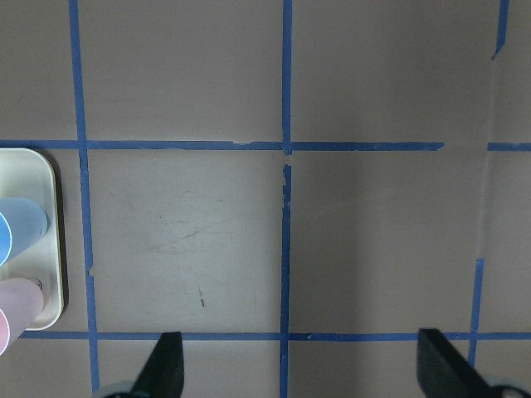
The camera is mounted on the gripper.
Can you see if the cream tray at pixel [51, 249] is left of the fingertips? Return a boolean.

true

Still short of the cream tray at pixel [51, 249] after the jaws advance 20 cm straight ahead? Return a boolean.

true

How far must the jaws travel forward to reach the level of the pale blue cup at pixel [24, 224]? Roughly is fine.

Roughly 25 cm ahead of the tips.

Give me the fingertip distance to the pink cup at pixel [17, 303]. Roughly is fine.

39 cm away.

Does the pale blue cup at pixel [24, 224] sit on the left-hand side of the gripper in this picture? Return a boolean.

true

